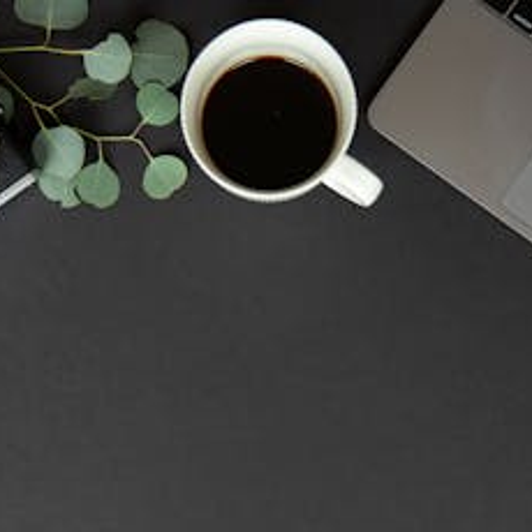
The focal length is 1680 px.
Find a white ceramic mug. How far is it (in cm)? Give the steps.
Location: (306, 58)
Opposite edges: (216, 38), (373, 202)
Apparent size = sqrt((373 - 216)**2 + (202 - 38)**2) = 227 px
True size ~ 12.3 cm
Distance = focal length * true size / apparent size = 1680 * 12.3 / 227 = 91.0 cm
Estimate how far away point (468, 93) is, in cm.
95.1
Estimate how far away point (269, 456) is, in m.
0.968
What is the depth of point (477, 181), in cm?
95.3
